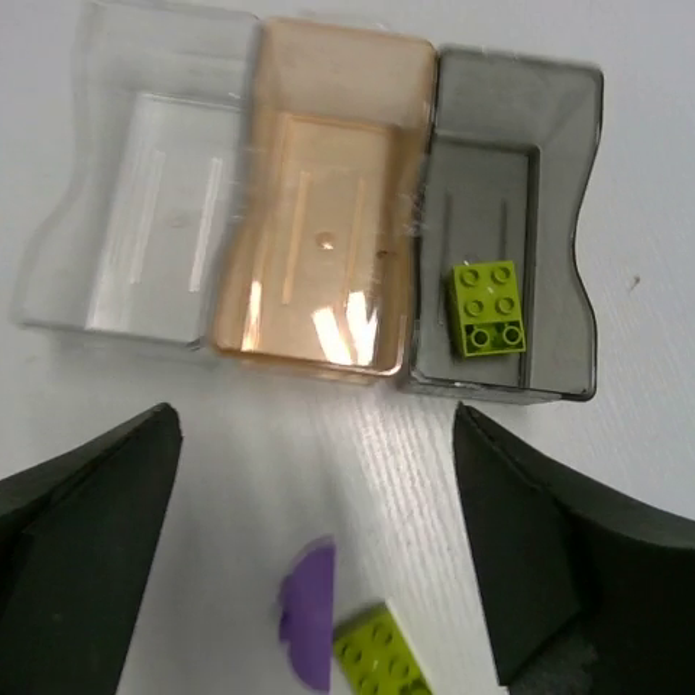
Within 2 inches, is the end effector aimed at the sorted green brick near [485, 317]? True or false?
false
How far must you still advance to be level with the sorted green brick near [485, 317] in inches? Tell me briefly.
The sorted green brick near [485, 317] is 4.5 inches ahead.
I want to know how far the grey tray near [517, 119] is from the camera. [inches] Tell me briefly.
Close to 12.0 inches.
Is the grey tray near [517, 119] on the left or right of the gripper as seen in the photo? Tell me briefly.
Right, no doubt.
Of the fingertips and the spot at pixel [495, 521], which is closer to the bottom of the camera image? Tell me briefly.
The spot at pixel [495, 521] is closer to the bottom edge than the fingertips.
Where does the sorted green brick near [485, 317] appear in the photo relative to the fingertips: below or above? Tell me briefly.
In the photo, the sorted green brick near [485, 317] is above the fingertips.
